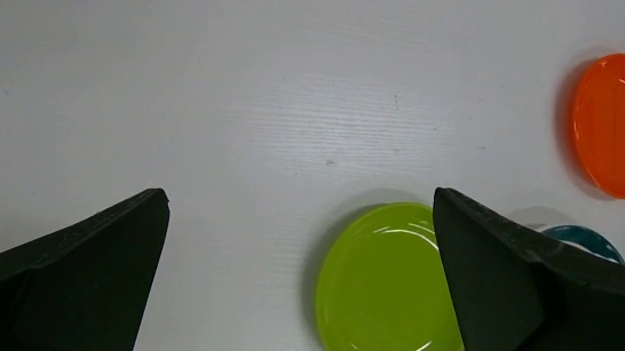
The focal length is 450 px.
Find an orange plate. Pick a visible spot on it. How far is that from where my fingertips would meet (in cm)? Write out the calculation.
Where the fingertips would meet: at (297, 198), depth ≈ 14.9 cm
Orange plate: at (623, 114), depth ≈ 46.9 cm
Forward = object depth − fingertip depth = 46.9 − 14.9 = 32.0 cm
Right of the fingertips ≈ 33.2 cm
Down from the fingertips ≈ -5.3 cm
Total distance = √(forward² + right² + down²) = √(32.0² + 33.2² + (-5.3)²) = 46.4 cm
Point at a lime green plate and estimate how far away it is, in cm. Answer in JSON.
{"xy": [386, 319], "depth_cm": 36.6}
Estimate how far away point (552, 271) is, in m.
0.077
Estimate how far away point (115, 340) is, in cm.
10.9
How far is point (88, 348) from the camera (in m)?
0.097
